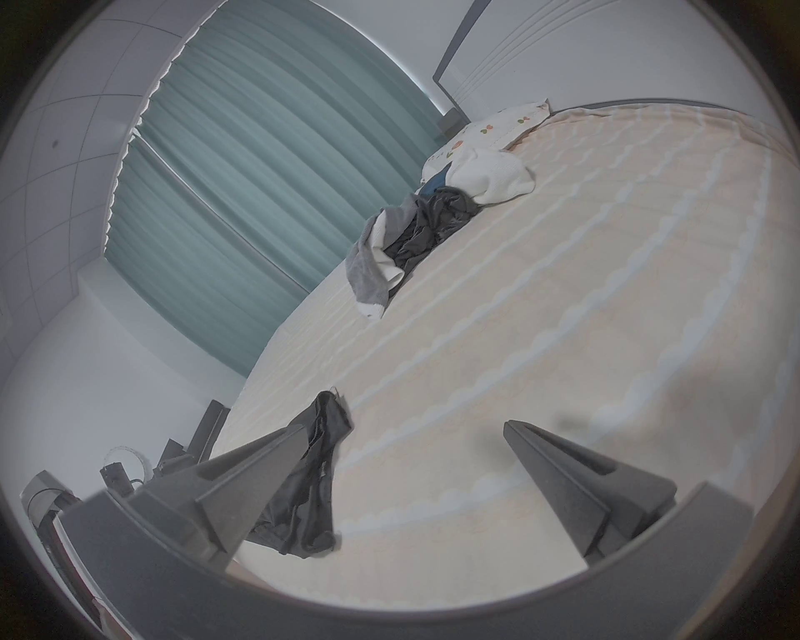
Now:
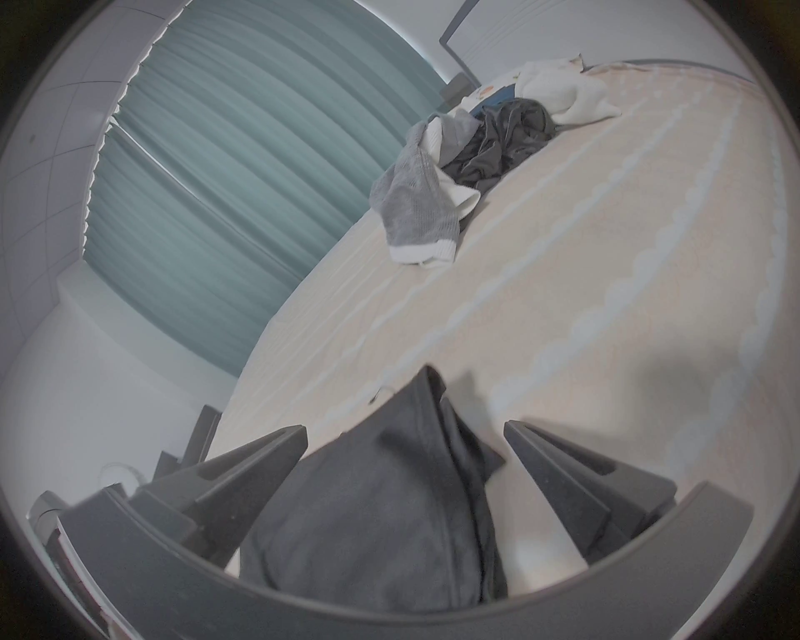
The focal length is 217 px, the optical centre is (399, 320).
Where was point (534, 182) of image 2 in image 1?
[438, 265]
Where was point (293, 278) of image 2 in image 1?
[300, 290]
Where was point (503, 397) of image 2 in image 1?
[367, 395]
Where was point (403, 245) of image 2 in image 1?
[359, 302]
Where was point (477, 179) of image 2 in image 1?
[409, 257]
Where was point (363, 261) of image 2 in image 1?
[346, 298]
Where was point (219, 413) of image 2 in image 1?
[226, 408]
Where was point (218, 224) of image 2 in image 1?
[235, 239]
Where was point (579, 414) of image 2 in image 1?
[383, 405]
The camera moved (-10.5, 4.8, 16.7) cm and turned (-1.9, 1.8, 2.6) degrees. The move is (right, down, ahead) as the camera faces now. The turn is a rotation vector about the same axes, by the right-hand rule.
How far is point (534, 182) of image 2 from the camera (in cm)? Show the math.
In image 1: (438, 265)
Lens distortion: too large to triangulate
Depth by eye ≈ 19.7 cm
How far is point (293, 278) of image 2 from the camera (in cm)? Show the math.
In image 1: (300, 290)
Lens distortion: small
Without the rotation = (300, 290) rotated by (1.9, -1.8, -2.6) degrees = (290, 287)
Parallax in y = 287 - 278 = 9 px, too small to triangulate
Depth by eye ≈ 158.3 cm
